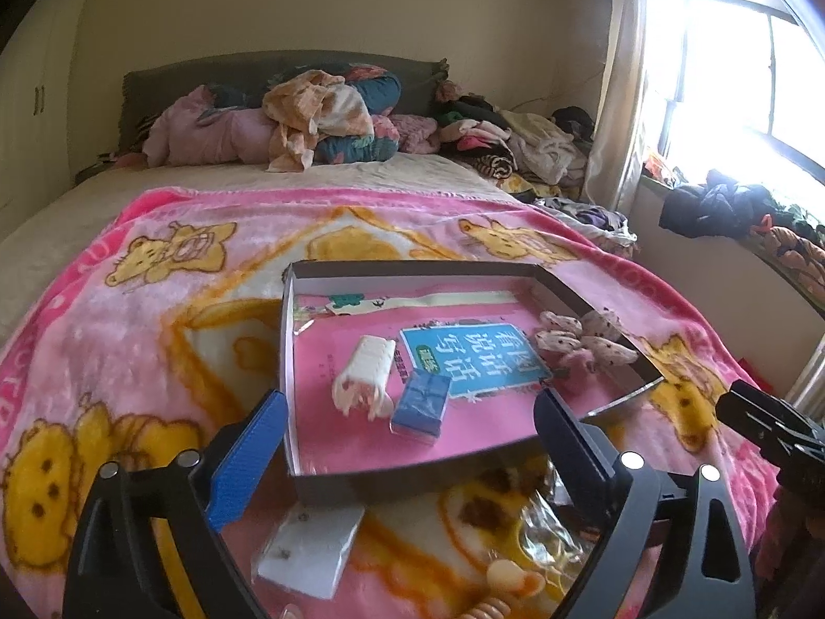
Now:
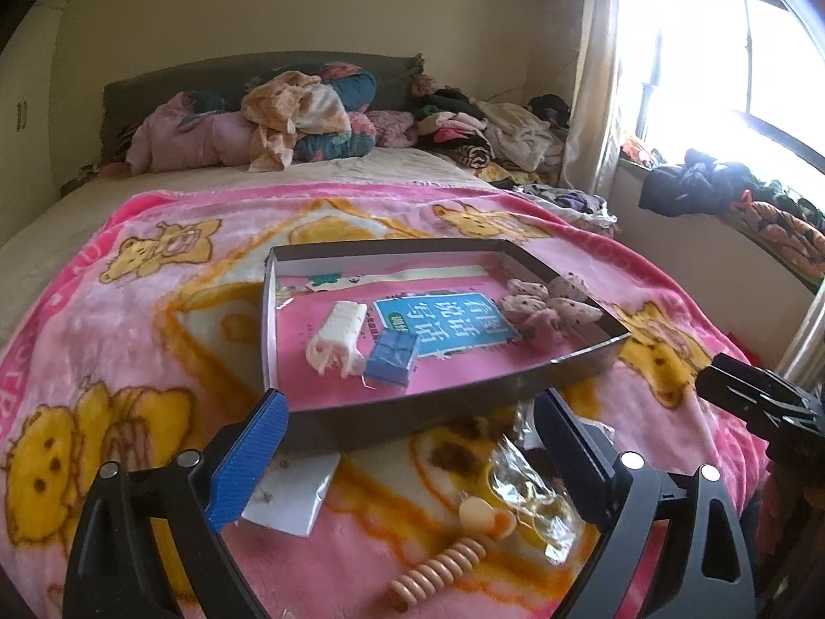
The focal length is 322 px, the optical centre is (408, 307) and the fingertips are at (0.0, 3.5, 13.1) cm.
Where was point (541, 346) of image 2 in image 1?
[574, 389]
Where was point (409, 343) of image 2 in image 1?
[442, 388]
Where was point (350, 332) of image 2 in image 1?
[381, 371]
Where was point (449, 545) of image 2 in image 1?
[474, 604]
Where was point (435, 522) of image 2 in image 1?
[461, 581]
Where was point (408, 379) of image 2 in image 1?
[440, 429]
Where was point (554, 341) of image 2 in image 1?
[588, 383]
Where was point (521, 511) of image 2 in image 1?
[549, 570]
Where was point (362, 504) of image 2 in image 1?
[387, 561]
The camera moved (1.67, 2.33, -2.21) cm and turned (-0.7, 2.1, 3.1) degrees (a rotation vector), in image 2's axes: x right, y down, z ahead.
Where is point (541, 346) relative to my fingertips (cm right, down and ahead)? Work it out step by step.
In image 1: (574, 389)
Lens distortion: too large to triangulate
Estimated depth: about 26.3 cm
Right of the camera: about 11.7 cm
Down from the camera: about 3.5 cm
From the fingertips = (right, down, depth) - fingertips = (11.7, 3.5, 26.3) - (0.0, 3.5, 13.1) = (11.7, 0.0, 13.2) cm
Between the fingers? no
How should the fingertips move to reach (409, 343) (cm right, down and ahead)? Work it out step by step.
In image 1: (442, 388)
Lens distortion: small
Corrected for the turn = (442, 388) rotated by (0.7, -2.1, -3.1) degrees = (434, 382)
Parallax in y = 382 - 343 = 39 px
Pixels from centre = 382 - 307 = 75 px
Depth = (focal length * move down - pixels from centre * move ahead) / parallax = (322 * 2.33 - 75 * (-2.21)) / 39 = (750.26 - (-165.75)) / 39 = 916.01 / 39 = 23.5 cm
Right of the camera = (x - centre x) * depth / focal length = (409 - 408) * 23.5 / 322 = 0.1 cm
Down from the camera = (y - centre y) * depth / focal length = (343 - 307) * 23.5 / 322 = 2.6 cm
From the fingertips = (right, down, depth) - fingertips = (0.1, 2.6, 23.5) - (0.0, 3.5, 13.1) = (0.1, -0.9, 10.4) cm
Between the fingers? no
